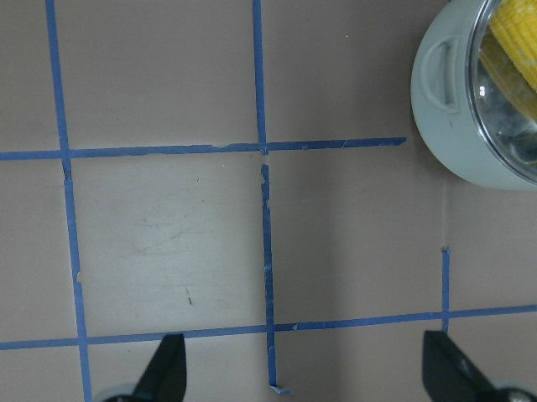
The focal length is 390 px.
how much left or right till im lined up with the lid
(Unit: mm)
Answer:
Probably 256 mm to the right.
tell me up or down in the wrist image to point at the lid
Answer:
Looks like up.
How far does the hand have to reach forward to get level with the lid? (Unit: mm)
Answer:
Approx. 318 mm.
